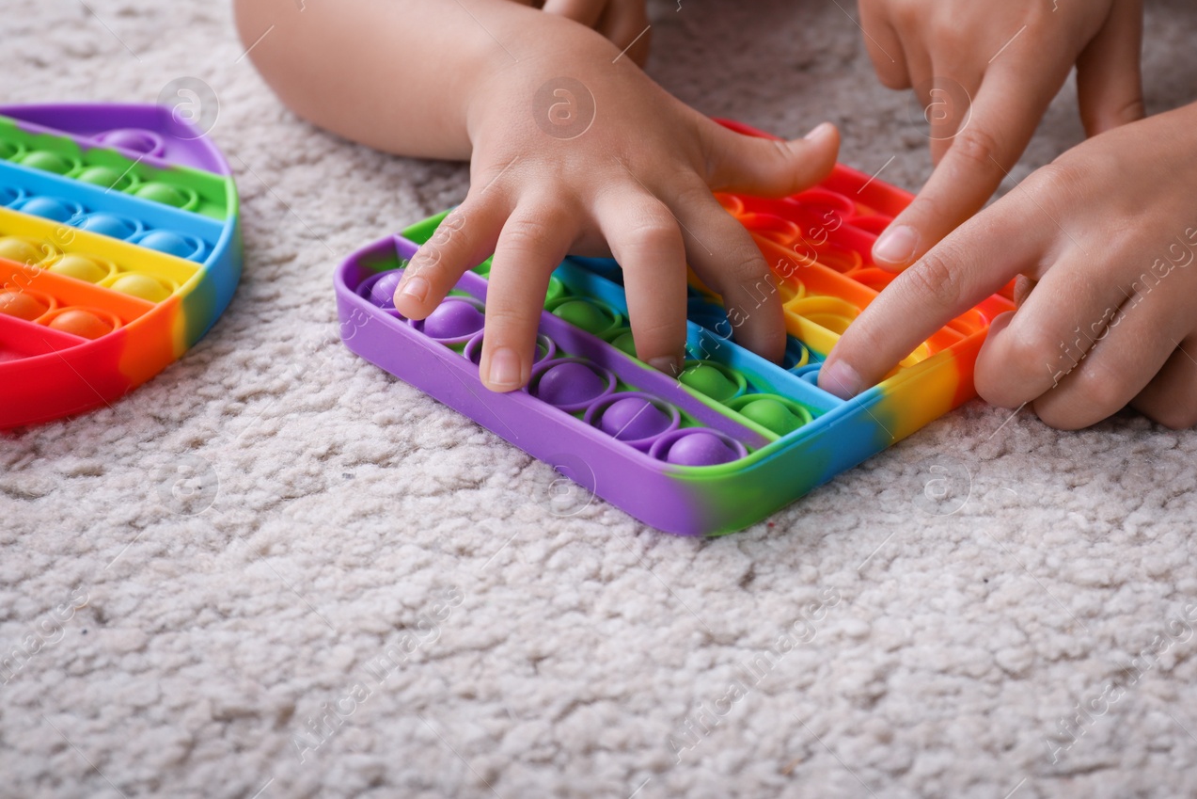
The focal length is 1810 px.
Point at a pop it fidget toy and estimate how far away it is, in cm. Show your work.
Location: (719, 389)
Edge pixels: (358, 352), (972, 364)
Size in the image = sqrt((972 - 358)**2 + (364 - 352)**2) = 614 px
Physical size ~ 14.0 cm
Distance from the camera = focal length * physical size / size in the image = 1810 * 14.0 / 614 = 41.3 cm
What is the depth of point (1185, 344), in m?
0.416
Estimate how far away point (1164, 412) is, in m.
0.416
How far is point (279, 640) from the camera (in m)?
0.363
